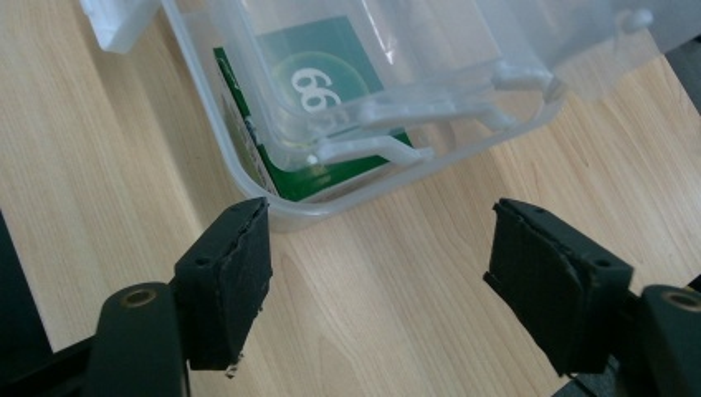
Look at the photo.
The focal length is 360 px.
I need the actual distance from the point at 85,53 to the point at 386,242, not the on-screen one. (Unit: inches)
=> 9.1 in.
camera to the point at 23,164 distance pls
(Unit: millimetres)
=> 203 mm.
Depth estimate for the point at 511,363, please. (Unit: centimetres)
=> 26.2 cm.
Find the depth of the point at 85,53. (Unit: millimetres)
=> 226 mm.
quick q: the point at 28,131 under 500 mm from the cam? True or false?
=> True.
